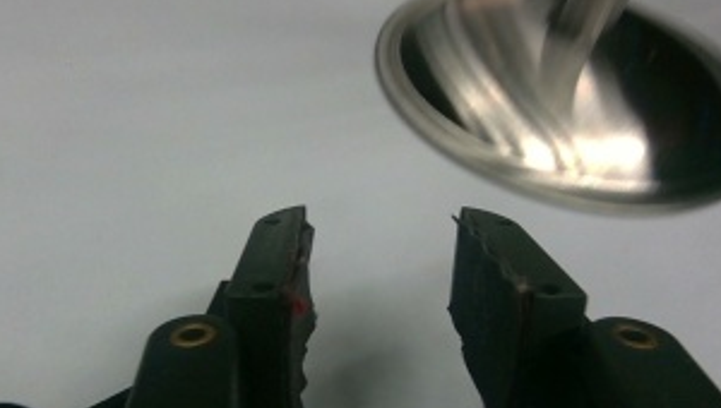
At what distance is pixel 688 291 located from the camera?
14.7cm

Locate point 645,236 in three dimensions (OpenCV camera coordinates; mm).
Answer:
(85, 10, 159)

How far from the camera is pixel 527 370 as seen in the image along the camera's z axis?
7.5cm

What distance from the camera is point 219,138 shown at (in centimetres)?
17.1

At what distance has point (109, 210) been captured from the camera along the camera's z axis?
14.7 centimetres

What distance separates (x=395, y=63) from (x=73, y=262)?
0.129 meters

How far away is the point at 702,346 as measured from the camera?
0.444ft

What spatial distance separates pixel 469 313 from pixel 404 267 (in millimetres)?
51

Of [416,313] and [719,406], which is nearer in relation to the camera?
[719,406]

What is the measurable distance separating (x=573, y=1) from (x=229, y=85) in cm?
12.5

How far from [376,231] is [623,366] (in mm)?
92

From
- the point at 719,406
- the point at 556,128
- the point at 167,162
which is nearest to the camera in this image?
the point at 719,406

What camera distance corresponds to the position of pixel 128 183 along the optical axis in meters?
0.154

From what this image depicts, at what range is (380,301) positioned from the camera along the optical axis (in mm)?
135

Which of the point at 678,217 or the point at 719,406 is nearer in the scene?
the point at 719,406

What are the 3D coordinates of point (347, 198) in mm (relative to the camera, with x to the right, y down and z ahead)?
(-4, -2, 158)

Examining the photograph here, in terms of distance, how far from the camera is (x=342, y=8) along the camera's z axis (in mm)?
233

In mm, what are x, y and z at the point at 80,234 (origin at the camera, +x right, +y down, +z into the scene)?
(-78, 8, 140)

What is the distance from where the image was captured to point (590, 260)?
0.496 feet

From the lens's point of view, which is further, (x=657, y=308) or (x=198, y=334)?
(x=657, y=308)

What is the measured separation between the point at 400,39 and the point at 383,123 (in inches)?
1.77

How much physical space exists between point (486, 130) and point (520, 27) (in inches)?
2.67

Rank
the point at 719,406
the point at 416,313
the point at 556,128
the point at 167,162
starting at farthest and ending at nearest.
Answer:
the point at 556,128, the point at 167,162, the point at 416,313, the point at 719,406
